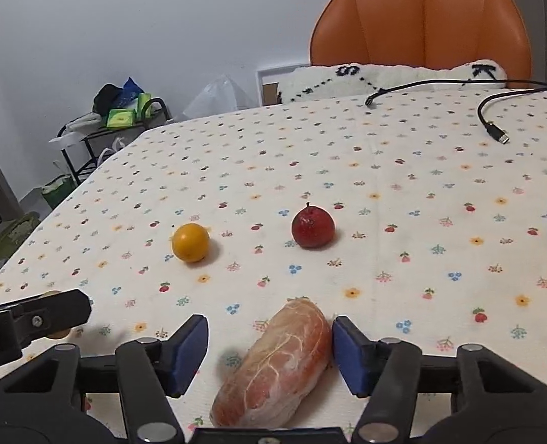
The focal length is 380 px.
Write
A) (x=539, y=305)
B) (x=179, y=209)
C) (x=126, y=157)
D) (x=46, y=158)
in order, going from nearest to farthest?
1. (x=539, y=305)
2. (x=179, y=209)
3. (x=126, y=157)
4. (x=46, y=158)

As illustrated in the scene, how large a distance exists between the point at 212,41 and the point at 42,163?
152.1cm

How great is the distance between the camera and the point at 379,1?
0.709m

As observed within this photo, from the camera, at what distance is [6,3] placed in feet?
5.112

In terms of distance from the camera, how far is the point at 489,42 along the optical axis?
588 millimetres

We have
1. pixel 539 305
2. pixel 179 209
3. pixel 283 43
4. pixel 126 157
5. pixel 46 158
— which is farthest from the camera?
pixel 46 158

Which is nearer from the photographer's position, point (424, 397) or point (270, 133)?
point (424, 397)

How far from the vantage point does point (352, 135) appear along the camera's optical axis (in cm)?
34.4

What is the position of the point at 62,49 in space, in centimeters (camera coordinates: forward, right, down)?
(172.2, -117.5, -97.4)

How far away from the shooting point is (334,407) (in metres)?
0.137

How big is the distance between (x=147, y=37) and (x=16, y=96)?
1.101 m

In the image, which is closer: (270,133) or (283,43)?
(270,133)

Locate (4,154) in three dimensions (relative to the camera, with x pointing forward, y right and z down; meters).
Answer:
(2.165, -1.905, -0.497)

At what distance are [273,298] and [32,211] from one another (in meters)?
2.722

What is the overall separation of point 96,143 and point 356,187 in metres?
2.052

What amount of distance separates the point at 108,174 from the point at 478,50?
0.701m

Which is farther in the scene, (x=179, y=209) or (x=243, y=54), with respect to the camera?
(x=243, y=54)

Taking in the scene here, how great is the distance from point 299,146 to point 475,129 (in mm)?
168

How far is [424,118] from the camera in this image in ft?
1.136

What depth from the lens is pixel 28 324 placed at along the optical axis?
0.436ft

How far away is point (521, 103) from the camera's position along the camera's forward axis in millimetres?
340

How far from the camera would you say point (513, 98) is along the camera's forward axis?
1.162 ft

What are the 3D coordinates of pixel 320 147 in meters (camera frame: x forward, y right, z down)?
(0.336, 0.042, -0.067)
